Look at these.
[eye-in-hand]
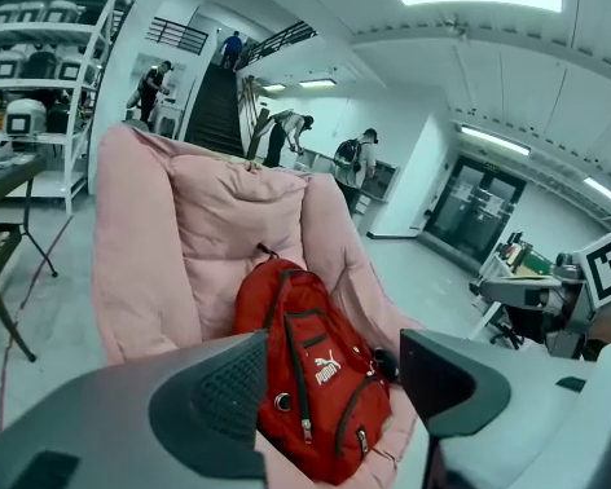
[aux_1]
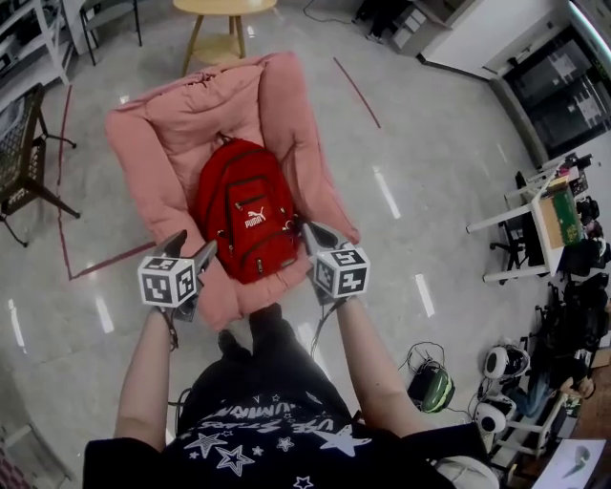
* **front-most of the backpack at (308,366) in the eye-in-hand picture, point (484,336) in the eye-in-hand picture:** the backpack at (308,366) in the eye-in-hand picture
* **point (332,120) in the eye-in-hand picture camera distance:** 3.87 m
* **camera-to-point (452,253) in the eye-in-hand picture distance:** 4.18 m
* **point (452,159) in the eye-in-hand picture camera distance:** 3.77 m
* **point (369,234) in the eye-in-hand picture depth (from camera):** 3.39 m
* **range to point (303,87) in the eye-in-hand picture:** 4.49 m
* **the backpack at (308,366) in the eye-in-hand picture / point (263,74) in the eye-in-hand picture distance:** 6.91 m
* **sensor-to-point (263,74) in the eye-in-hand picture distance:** 4.67 m
